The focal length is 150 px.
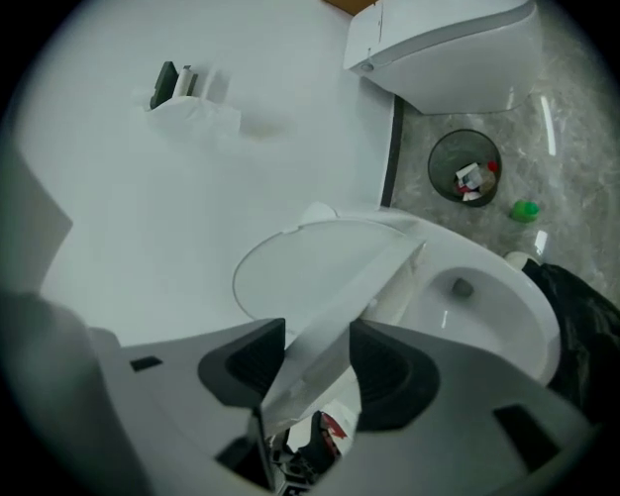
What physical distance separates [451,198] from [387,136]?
54.4 centimetres

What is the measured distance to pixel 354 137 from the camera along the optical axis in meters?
0.577

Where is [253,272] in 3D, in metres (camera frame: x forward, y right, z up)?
(0.301, -0.119, -0.052)

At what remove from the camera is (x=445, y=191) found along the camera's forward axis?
0.354 meters

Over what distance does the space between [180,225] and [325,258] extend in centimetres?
52.8

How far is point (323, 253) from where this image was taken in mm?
314

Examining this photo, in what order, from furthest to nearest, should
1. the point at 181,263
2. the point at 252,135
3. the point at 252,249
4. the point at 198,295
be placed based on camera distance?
the point at 198,295 > the point at 181,263 > the point at 252,135 > the point at 252,249

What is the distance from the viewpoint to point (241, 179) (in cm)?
48.0

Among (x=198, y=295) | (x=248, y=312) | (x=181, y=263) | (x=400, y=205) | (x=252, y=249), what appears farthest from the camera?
(x=400, y=205)

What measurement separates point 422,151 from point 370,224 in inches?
27.81

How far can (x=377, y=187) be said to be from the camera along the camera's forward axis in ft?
2.421

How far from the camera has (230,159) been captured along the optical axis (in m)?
0.439

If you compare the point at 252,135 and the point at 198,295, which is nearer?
the point at 252,135

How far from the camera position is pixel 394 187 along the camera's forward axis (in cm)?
77.6

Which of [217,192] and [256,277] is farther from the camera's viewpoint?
[217,192]

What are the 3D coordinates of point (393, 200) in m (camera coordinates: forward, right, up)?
(0.793, 0.498, 0.284)

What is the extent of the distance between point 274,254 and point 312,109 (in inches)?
23.44

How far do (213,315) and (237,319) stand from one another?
121mm

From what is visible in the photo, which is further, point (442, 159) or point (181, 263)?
point (181, 263)

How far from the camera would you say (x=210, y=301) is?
0.597 meters

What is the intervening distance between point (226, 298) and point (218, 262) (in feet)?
0.614

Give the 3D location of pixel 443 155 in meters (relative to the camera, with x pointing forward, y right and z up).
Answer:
(0.336, 0.433, 0.302)

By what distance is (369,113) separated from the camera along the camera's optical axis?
0.553 metres
